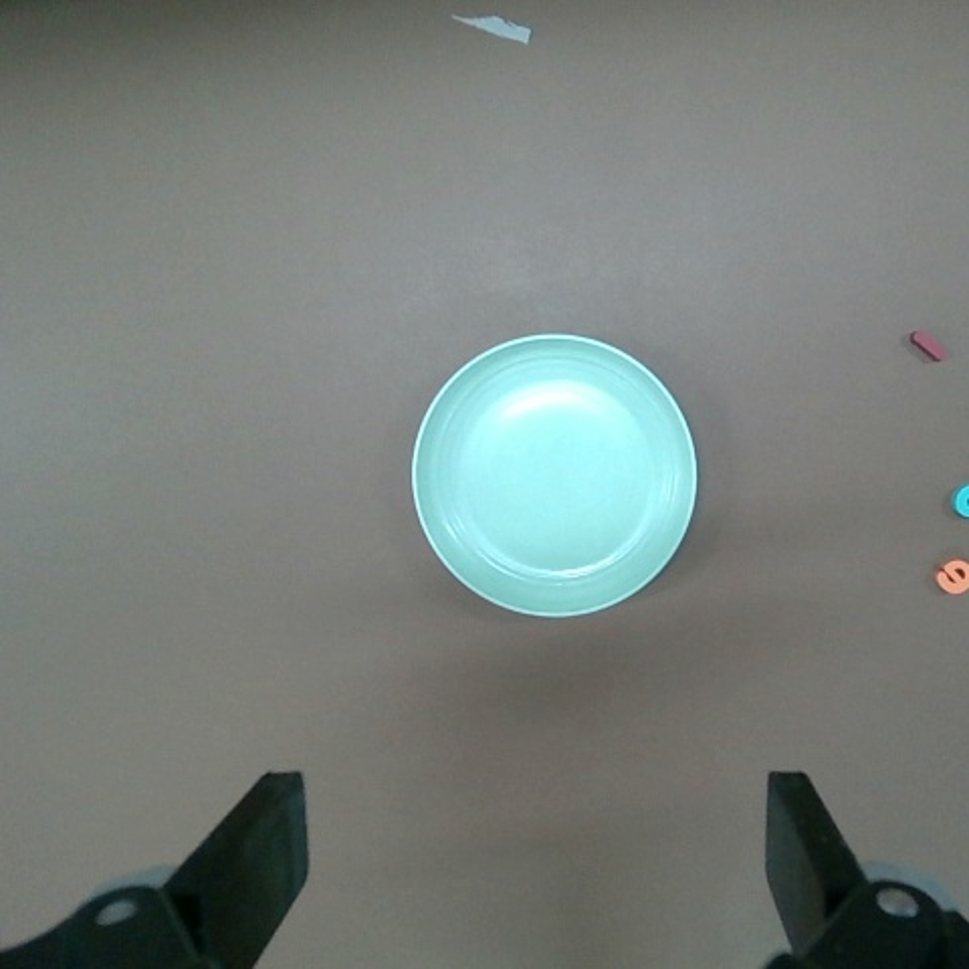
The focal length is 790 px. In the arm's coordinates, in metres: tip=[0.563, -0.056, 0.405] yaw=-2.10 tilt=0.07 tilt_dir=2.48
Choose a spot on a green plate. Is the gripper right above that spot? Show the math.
Green plate: pixel (552, 469)
Going straight down, the gripper lands at: (579, 491)
Gap right in the picture: about -0.019 m
Gap up in the picture: about 0.017 m
Picture right, in the arm's axes = (cos(yaw), sin(yaw)) = (cos(-2.10), sin(-2.10)) = (-0.505, -0.863)
Picture up, in the arm's axes = (-sin(yaw), cos(yaw)) = (0.863, -0.505)
Move = gap right * picture right + gap up * picture up = -0.019 * (-0.505, -0.863) + 0.017 * (0.863, -0.505) = (0.024, 0.008) m
New position = tip + move = (0.563, -0.056) + (0.024, 0.008) = (0.587, -0.048) m
Length of the move = sqrt(0.024^2 + 0.008^2) = 0.025 m
Lined up (within 0.02 m)? 0.025 >= 0.02, so no
